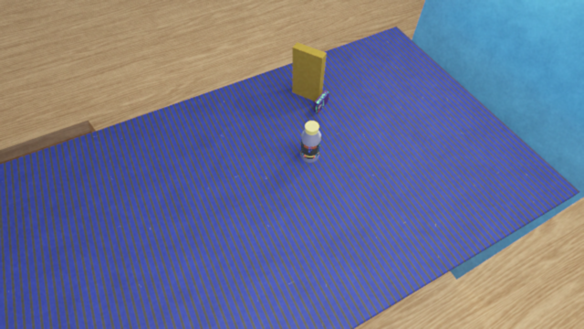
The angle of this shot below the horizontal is 57 deg.
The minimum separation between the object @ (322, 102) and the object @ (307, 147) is 11.5 centimeters.
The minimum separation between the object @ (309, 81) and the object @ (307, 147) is 15.5 centimeters.
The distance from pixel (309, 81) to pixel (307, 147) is 21.0 centimeters.
